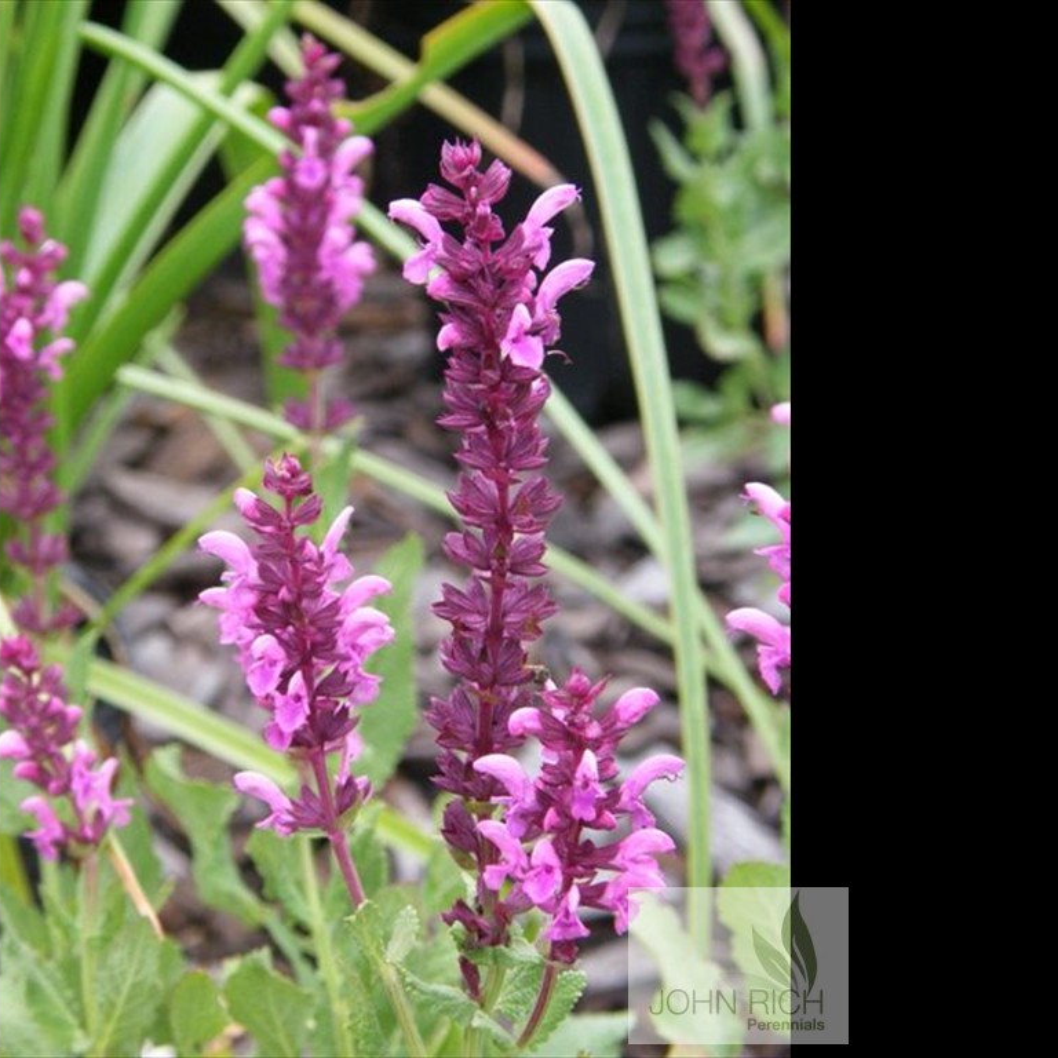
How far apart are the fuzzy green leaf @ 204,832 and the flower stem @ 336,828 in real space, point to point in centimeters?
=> 11.6cm
